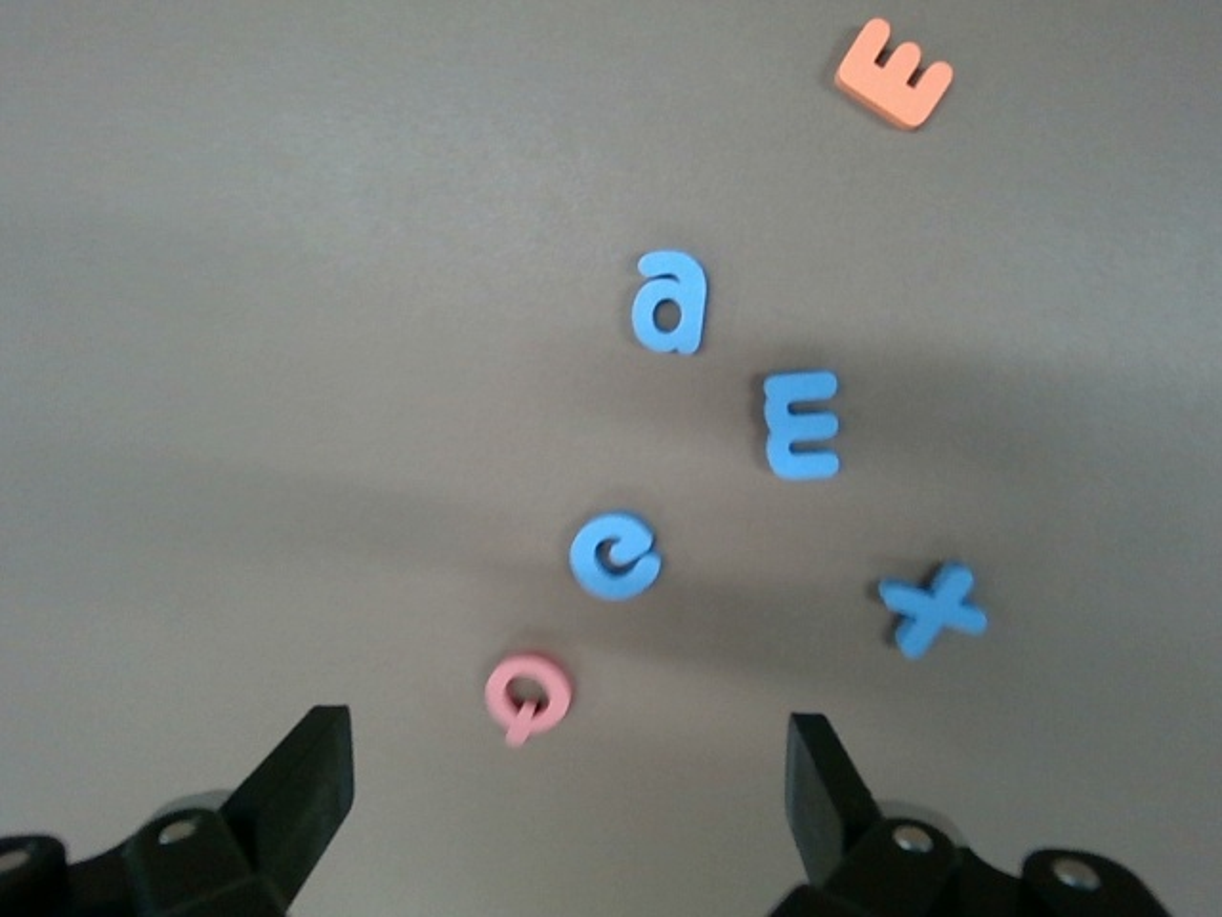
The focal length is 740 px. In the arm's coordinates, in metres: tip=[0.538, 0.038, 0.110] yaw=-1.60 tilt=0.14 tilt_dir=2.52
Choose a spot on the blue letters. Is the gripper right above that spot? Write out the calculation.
Blue letters: at (613, 556)
Going straight down, the gripper lands at: (612, 572)
Error right in the picture ≈ 0.001 m
Error up in the picture ≈ 0.006 m
Picture right, in the arm's axes = (cos(yaw), sin(yaw)) = (cos(-1.60), sin(-1.60)) = (-0.029, -1.000)
Picture up, in the arm's axes = (-sin(yaw), cos(yaw)) = (1.000, -0.029)
Move = error right * picture right + error up * picture up = 0.001 * (-0.029, -1.000) + 0.006 * (1.000, -0.029) = (0.006, -0.001) m
Target = tip + move = (0.538, 0.038) + (0.006, -0.001) = (0.544, 0.037) m
Length of the move = sqrt(0.006^2 + (-0.001)^2) = 0.006 m
Lined up (within 0.02 m)? 0.006 < 0.02, so yes
